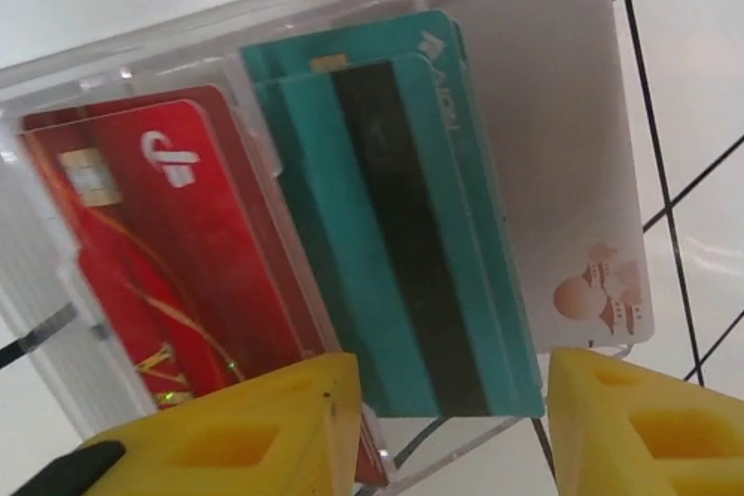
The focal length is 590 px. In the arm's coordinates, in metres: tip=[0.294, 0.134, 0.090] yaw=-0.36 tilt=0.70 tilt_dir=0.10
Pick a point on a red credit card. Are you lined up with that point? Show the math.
Red credit card: pixel (195, 209)
Where the gripper would land, going straight down: (354, 312)
Gap right in the image ≈ -0.028 m
Gap up in the image ≈ 0.026 m
Image right, in the arm's axes = (cos(yaw), sin(yaw)) = (cos(-0.36), sin(-0.36)) = (0.936, -0.352)
Image up, in the arm's axes = (-sin(yaw), cos(yaw)) = (0.352, 0.936)
Move = gap right · image right + gap up · image up = -0.028 · (0.936, -0.352) + 0.026 · (0.352, 0.936) = (-0.017, 0.034) m
New position = tip + move = (0.294, 0.134) + (-0.017, 0.034) = (0.277, 0.168) m
Length of the move = √((-0.017)² + 0.034²) = 0.038 m
Lined up (within 0.02 m)? 0.038 ≥ 0.02, so no
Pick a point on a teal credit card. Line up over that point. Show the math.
Teal credit card: pixel (387, 183)
Where the gripper would land, going straight down: (354, 312)
Gap right in the image ≈ 0.005 m
Gap up in the image ≈ 0.027 m
Image right, in the arm's axes = (cos(yaw), sin(yaw)) = (cos(-0.36), sin(-0.36)) = (0.936, -0.352)
Image up, in the arm's axes = (-sin(yaw), cos(yaw)) = (0.352, 0.936)
Move = gap right · image right + gap up · image up = 0.005 · (0.936, -0.352) + 0.027 · (0.352, 0.936) = (0.014, 0.024) m
New position = tip + move = (0.294, 0.134) + (0.014, 0.024) = (0.308, 0.158) m
Length of the move = √(0.014² + 0.024²) = 0.028 m
Lined up before the move (within 0.02 m)? 0.028 ≥ 0.02, so no
